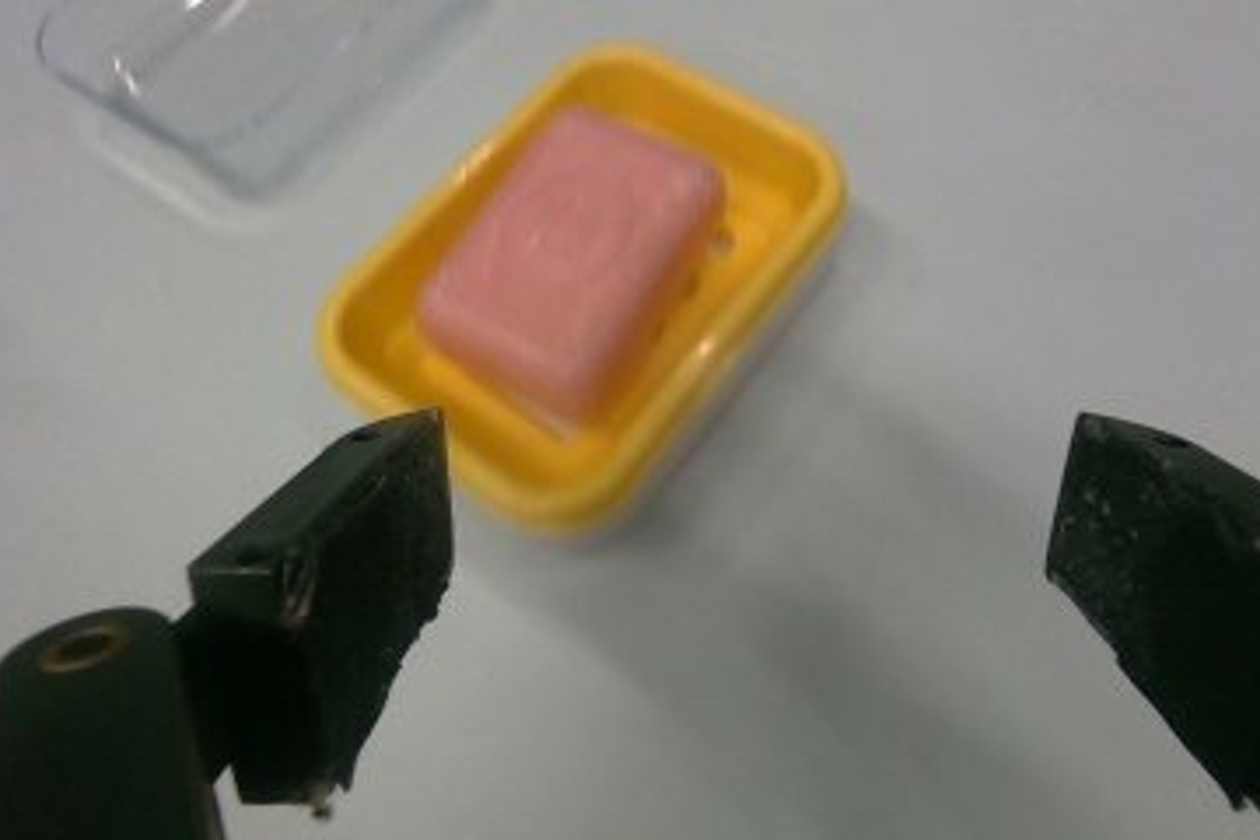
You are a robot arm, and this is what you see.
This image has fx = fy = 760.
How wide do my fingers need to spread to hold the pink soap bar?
~5.4 cm
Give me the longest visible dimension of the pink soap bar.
~7.7 cm
